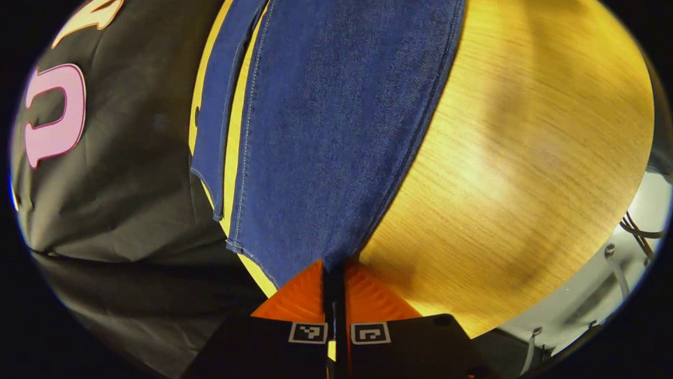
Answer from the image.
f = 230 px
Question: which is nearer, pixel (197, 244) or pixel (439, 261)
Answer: Pixel (439, 261)

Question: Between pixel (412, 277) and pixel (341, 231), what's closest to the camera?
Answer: Pixel (412, 277)

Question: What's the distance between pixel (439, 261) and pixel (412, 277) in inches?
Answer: 0.8 inches

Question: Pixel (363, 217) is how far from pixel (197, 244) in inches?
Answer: 34.2 inches

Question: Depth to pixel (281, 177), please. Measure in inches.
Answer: 6.8 inches

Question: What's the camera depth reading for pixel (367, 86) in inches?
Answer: 4.0 inches

